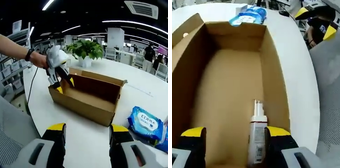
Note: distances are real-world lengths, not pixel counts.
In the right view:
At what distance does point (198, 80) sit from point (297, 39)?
1.421ft

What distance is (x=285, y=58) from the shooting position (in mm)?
288

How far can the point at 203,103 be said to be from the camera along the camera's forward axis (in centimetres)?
16.3

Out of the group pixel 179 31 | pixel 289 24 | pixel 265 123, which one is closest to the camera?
pixel 265 123

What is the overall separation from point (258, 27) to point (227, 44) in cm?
9.6

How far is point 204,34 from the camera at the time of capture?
0.182 meters

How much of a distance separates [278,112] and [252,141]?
2.42 inches

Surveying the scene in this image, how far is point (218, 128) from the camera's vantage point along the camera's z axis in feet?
0.486

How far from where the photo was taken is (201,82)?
0.605ft

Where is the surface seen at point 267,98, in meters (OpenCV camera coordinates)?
(0.021, 0.027, 0.178)

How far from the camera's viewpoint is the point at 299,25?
54.66 inches

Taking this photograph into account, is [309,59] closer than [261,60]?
No

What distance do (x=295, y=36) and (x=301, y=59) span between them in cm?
17.0

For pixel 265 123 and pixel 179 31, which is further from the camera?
pixel 179 31

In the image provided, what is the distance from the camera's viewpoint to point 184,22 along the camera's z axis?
0.158m

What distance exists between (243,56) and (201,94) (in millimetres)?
145

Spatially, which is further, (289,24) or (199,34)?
(289,24)

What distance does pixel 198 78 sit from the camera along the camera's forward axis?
18.2 cm

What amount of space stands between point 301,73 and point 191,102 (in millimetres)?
299

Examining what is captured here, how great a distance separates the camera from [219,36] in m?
0.209

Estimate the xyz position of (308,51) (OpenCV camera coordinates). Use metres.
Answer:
(0.258, -0.150, 0.386)

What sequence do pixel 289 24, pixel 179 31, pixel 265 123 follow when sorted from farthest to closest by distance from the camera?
1. pixel 289 24
2. pixel 179 31
3. pixel 265 123

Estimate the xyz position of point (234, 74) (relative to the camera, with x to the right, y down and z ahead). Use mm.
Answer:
(-48, -22, 213)
